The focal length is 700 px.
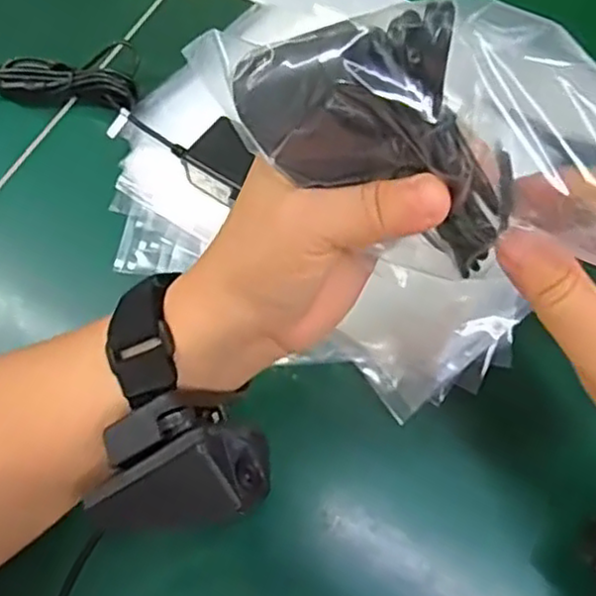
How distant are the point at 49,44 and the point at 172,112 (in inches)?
10.40

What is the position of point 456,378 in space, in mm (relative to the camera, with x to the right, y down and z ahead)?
(80, 39, 365)

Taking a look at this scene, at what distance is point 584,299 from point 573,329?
10 mm

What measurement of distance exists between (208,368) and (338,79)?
123 mm

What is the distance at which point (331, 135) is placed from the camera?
219mm

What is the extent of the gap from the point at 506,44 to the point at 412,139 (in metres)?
0.040

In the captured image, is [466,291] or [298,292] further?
[466,291]

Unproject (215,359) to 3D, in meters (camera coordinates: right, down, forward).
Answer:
(-0.031, 0.022, 0.270)

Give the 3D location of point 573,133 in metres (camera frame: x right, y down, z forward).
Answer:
(0.081, -0.049, 0.202)

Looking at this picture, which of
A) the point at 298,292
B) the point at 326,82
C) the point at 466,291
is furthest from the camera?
the point at 466,291

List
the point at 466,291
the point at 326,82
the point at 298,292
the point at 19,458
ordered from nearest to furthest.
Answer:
the point at 326,82 → the point at 298,292 → the point at 19,458 → the point at 466,291

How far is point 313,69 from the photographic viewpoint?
20.2cm

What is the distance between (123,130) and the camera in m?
0.408

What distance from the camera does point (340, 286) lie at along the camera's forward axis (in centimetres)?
27.4

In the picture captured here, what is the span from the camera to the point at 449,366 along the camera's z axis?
36.5 cm

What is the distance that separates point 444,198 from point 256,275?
6.9 cm

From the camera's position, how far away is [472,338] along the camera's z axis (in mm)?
365

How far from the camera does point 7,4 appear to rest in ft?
1.810

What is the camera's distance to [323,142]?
0.728 feet

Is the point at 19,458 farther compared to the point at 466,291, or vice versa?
the point at 466,291

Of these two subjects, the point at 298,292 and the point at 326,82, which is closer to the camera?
the point at 326,82

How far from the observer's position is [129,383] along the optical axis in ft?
0.878

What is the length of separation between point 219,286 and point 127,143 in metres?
0.195
